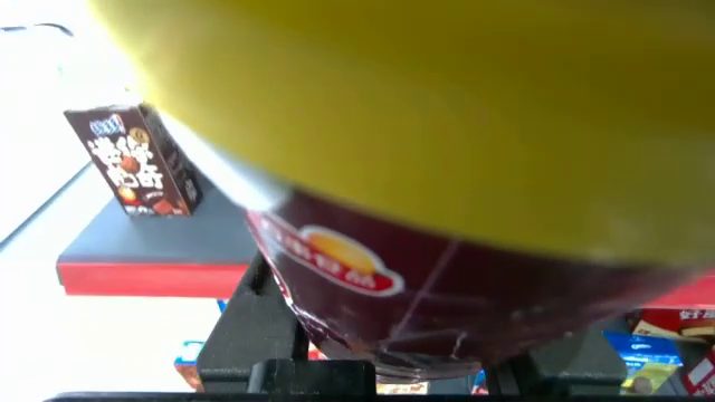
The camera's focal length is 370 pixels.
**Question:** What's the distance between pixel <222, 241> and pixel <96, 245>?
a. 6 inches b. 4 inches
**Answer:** a.

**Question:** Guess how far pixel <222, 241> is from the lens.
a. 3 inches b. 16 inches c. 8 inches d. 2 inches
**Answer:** b.

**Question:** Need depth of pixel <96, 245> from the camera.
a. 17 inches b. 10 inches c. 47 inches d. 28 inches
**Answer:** a.

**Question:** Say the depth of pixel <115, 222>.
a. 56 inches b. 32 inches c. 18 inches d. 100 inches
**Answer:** c.

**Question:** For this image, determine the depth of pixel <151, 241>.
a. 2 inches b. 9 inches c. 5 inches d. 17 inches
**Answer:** d.

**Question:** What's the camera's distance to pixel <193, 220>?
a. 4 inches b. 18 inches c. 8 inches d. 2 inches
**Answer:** b.

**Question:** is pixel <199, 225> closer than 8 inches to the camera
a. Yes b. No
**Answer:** b.

